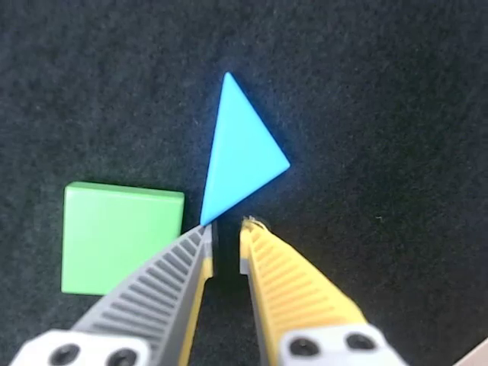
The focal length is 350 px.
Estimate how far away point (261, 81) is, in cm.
10.9
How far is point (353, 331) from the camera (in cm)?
7.0
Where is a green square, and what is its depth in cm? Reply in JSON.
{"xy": [117, 239], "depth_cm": 10.9}
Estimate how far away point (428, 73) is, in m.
0.114
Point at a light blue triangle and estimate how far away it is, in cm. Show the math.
Pixel: (242, 155)
Edge pixels: (211, 147), (288, 161)
Size in the image = sqrt((288 - 211)**2 + (161 - 147)**2) = 78 px
Physical size ~ 2.5 cm
Depth = focal length * physical size / size in the image = 350 * 2.5 / 78 = 11.2 cm
